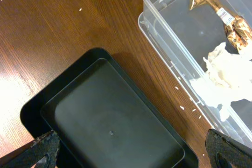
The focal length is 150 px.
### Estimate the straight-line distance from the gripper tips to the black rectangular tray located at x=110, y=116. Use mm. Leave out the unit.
205

